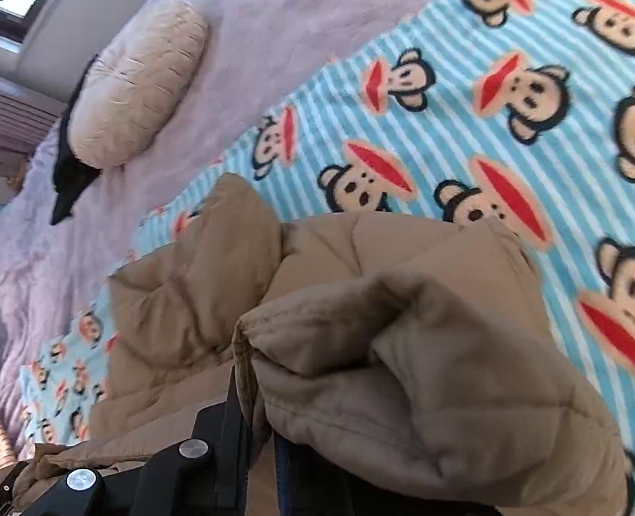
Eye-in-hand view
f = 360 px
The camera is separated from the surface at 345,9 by 37.4 cm.
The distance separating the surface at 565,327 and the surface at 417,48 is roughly 27.1 cm.
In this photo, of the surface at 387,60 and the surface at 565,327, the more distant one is the surface at 387,60.
